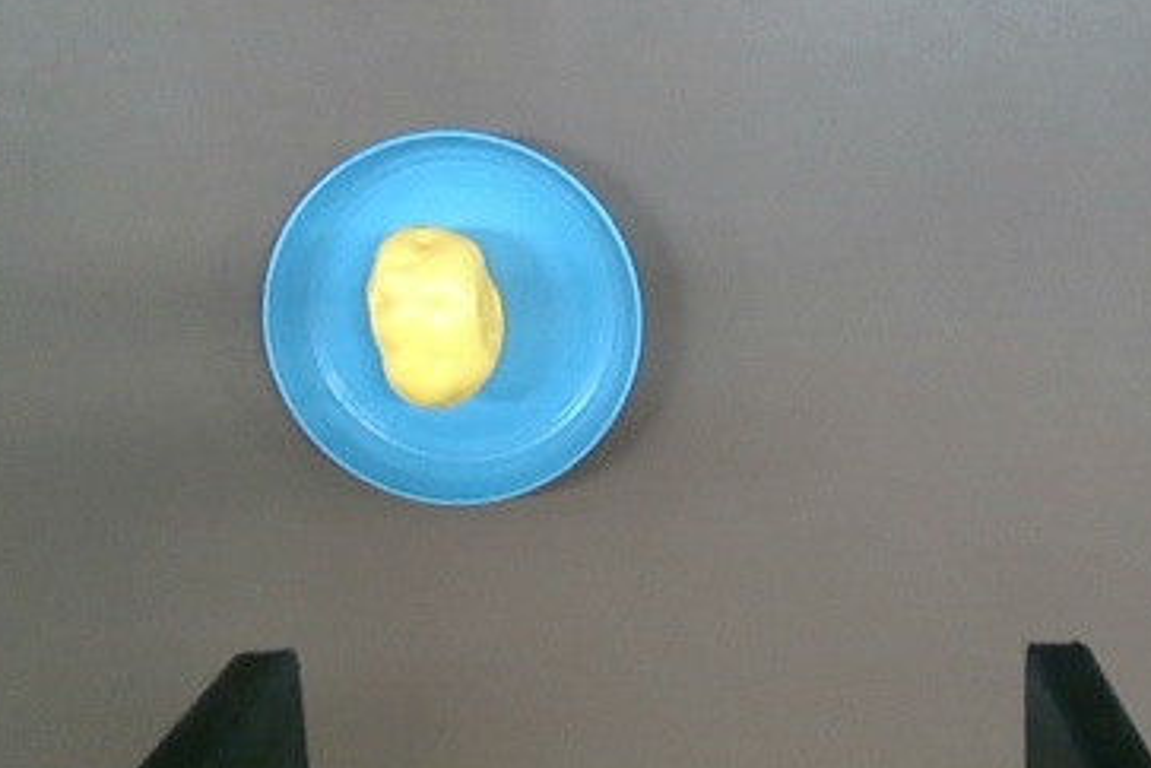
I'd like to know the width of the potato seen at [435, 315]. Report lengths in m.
0.067 m

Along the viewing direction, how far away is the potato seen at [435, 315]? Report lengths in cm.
60.6 cm

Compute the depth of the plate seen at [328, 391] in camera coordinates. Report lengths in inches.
25.9 in

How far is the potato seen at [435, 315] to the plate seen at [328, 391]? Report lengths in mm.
98 mm

